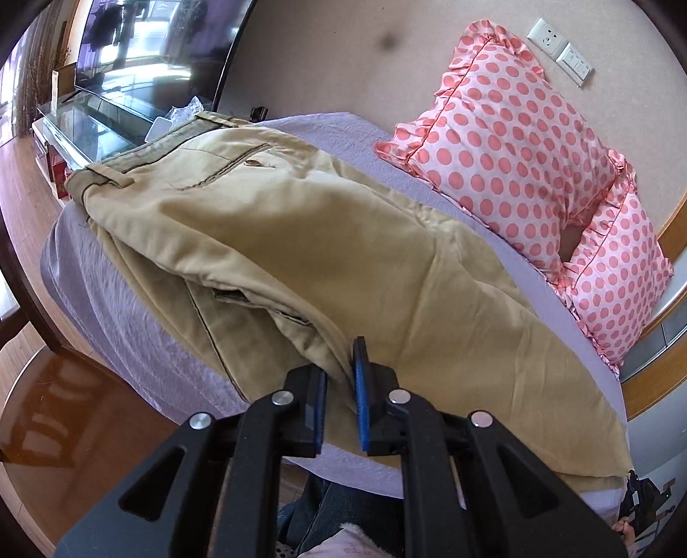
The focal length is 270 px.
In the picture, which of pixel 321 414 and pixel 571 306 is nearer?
pixel 321 414

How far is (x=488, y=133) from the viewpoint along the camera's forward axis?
0.374 meters

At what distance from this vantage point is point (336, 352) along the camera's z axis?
10.4 centimetres

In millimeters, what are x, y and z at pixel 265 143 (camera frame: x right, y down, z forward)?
(-71, -124, 218)

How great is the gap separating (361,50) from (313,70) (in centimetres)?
13.8

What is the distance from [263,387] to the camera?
0.353 ft

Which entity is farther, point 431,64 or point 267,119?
point 267,119

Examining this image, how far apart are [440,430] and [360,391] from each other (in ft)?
0.098

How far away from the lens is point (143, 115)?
0.574m

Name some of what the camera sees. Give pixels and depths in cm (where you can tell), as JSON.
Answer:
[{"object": "lilac bed", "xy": [124, 327], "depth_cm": 12.8}, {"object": "TV", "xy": [159, 43]}, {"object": "wood floor", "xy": [18, 186]}]

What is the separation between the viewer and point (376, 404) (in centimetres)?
7.5

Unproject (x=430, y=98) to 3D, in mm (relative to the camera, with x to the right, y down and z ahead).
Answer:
(202, -414, 493)

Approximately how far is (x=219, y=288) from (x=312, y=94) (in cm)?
67.0

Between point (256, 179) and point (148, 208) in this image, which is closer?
point (148, 208)

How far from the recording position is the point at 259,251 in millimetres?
133

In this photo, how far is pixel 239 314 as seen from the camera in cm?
11.8

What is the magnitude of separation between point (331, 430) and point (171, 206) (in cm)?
13.7

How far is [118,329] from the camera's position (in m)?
0.139
